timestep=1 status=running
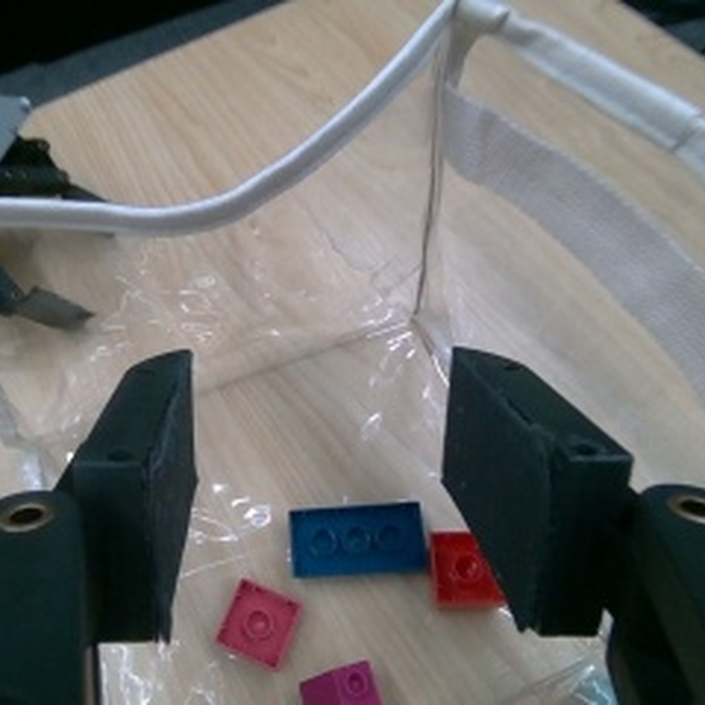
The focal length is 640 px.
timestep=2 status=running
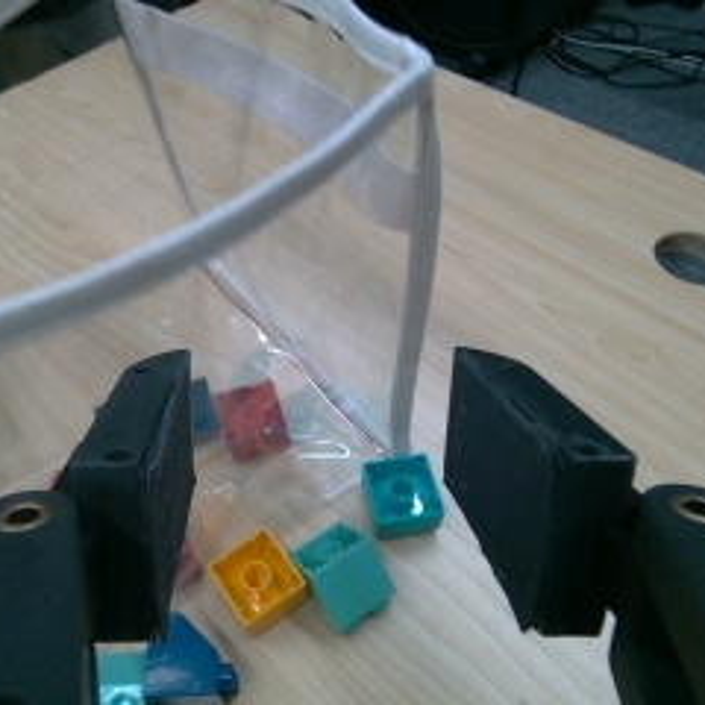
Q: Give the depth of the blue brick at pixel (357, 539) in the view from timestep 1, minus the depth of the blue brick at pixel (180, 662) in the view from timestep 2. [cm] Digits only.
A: 5.8
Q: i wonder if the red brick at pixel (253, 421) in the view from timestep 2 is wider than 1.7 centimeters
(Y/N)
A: Y
